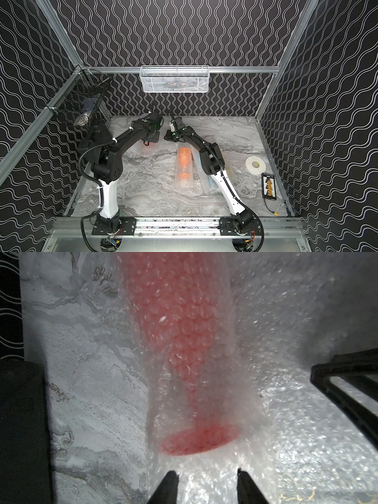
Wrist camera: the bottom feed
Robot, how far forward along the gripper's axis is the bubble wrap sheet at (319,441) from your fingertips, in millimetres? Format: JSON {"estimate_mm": 58}
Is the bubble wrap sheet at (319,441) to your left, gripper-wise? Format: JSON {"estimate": false}
